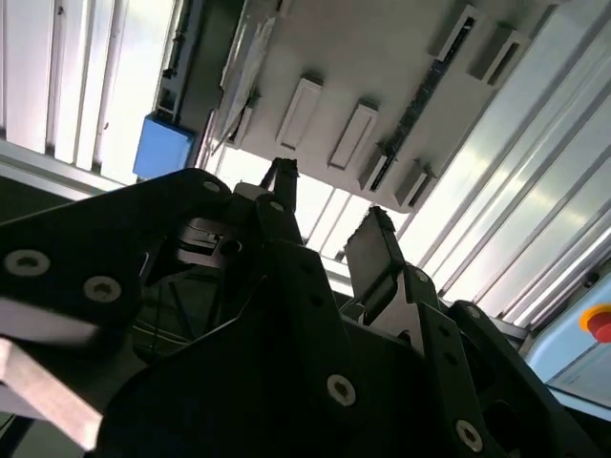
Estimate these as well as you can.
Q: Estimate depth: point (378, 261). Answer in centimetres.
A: ~13.2cm
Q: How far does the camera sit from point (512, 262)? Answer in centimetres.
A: ~37.9cm
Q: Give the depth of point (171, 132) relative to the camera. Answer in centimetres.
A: ~15.3cm
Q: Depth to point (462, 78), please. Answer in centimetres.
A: ~28.1cm
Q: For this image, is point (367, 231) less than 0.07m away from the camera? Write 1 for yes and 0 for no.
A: 0
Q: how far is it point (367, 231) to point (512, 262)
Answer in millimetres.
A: ~297mm
